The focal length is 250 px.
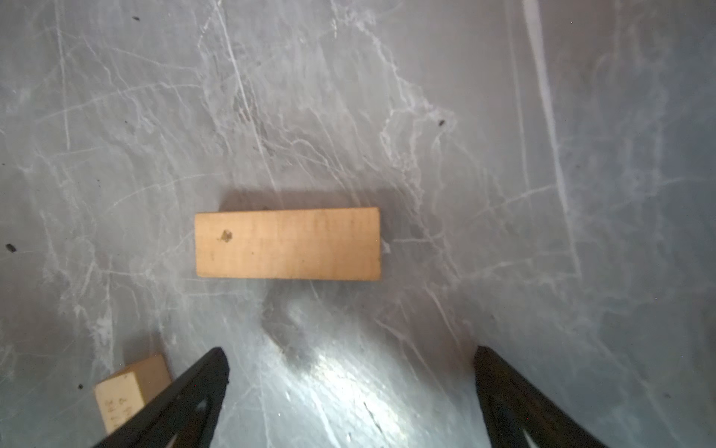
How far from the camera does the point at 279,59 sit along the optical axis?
10.9 cm

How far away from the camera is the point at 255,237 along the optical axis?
9.9 cm

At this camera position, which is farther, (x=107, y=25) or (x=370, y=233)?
(x=107, y=25)

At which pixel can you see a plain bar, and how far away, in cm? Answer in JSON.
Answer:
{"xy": [288, 243], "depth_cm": 9.7}

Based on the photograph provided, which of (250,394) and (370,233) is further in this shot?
(250,394)

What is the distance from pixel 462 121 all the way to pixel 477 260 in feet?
0.17

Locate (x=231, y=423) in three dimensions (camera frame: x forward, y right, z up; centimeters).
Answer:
(11.9, -5.6, -9.2)

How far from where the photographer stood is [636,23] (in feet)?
0.28

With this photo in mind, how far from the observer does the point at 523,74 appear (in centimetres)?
9.3

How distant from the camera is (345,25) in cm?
10.4

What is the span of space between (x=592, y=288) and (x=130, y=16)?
0.23 meters

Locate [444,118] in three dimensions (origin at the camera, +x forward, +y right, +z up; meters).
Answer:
(0.098, 0.037, 0.036)

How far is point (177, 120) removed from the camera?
0.12m

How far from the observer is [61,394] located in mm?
137

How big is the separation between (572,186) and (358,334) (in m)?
0.10

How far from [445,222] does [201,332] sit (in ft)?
0.40

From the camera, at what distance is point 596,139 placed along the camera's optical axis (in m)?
0.09
